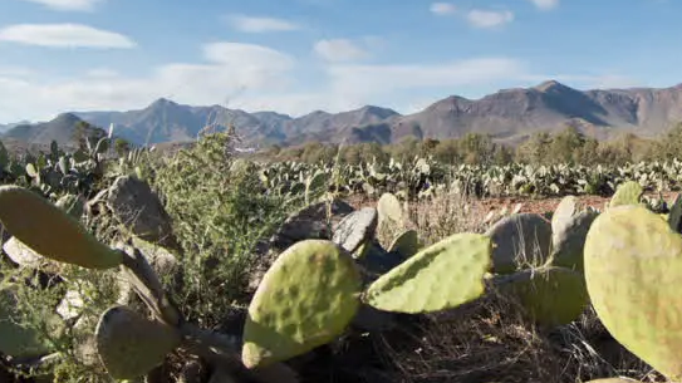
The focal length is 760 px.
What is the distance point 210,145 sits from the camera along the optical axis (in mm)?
3172

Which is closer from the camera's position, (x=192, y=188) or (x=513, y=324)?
(x=513, y=324)

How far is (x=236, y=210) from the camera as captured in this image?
2.96 meters

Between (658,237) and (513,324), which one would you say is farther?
(513,324)

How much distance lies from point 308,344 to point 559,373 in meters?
0.83

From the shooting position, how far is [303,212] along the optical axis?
3484 millimetres

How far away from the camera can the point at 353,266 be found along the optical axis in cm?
227

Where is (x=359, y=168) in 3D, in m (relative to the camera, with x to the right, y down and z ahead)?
(0.33, -0.33, 11.46)

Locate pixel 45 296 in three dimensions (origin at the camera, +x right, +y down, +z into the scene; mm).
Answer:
(-932, 349, 2811)

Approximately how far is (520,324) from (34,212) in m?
1.43

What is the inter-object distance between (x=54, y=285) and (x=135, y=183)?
1.90 ft

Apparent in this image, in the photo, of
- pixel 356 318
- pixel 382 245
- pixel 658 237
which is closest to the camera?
pixel 658 237

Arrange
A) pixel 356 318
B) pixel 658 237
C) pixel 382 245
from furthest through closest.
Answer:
pixel 382 245
pixel 356 318
pixel 658 237

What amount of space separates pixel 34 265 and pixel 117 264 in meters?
0.73

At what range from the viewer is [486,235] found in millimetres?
2303

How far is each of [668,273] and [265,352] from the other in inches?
45.7

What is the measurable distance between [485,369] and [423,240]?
1512mm

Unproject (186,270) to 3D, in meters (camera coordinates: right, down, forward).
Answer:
(-0.50, 0.27, 2.79)

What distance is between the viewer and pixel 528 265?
2.80 meters

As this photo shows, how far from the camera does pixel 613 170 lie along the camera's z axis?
40.3 ft

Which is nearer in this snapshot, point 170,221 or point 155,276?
point 155,276

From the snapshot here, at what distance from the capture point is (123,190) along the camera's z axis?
2765 millimetres

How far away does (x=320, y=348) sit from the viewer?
2.78 metres
